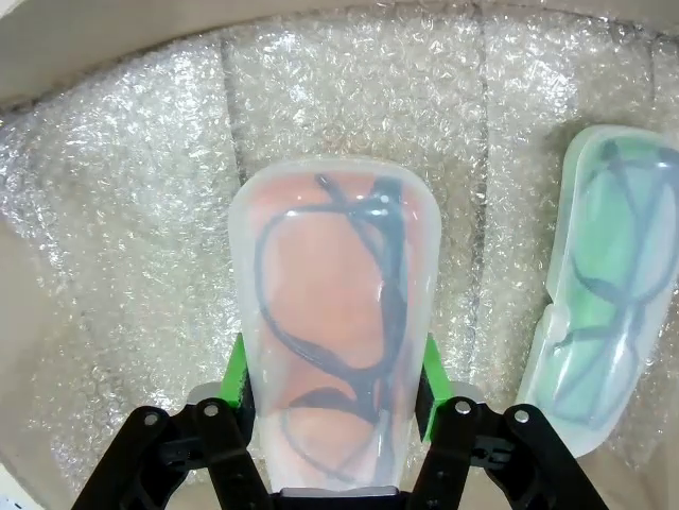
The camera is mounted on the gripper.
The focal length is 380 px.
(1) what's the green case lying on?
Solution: a layer of bubble wrap
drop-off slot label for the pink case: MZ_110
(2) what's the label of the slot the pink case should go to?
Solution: MZ_110
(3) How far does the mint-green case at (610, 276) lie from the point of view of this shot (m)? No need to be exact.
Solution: 0.13 meters.
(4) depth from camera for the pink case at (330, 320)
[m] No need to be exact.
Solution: 0.11 meters.
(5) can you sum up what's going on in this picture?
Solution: a gripper with black and green fingers is positioned around a frosted case with a pinkish inside, and a pair of glasses shows through it. a similar case with a green inside is off to the right. both are in a beige container lined with bubble wrap.
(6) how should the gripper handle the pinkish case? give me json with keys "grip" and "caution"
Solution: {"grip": "hold it by its two long sides", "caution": "squeeze gently so the glasses inside don't get bent"}
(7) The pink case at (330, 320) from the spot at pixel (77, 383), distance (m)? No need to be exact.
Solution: 0.17 meters.
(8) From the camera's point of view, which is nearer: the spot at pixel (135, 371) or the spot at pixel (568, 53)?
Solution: The spot at pixel (568, 53).
